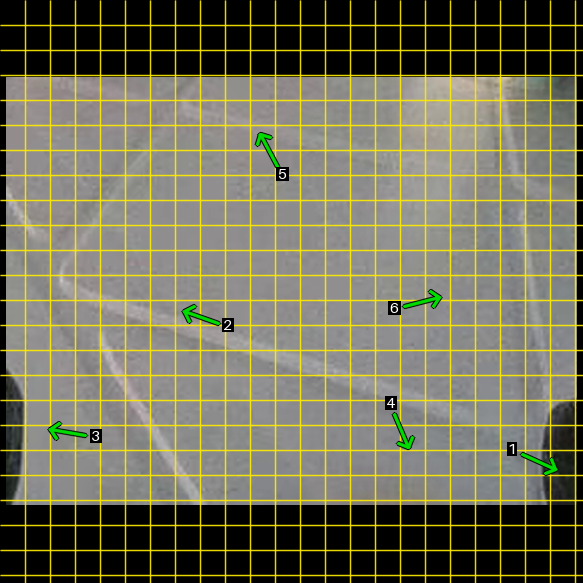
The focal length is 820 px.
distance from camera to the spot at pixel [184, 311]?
Approx. 6.9 inches.
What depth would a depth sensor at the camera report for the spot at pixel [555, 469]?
Approx. 4.0 inches.
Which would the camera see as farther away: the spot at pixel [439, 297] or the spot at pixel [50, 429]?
The spot at pixel [439, 297].
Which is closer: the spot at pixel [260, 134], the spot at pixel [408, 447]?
The spot at pixel [408, 447].
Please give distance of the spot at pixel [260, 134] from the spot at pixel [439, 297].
Approx. 3.6 inches.
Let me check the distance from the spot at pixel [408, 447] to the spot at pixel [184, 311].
Approx. 2.2 inches.
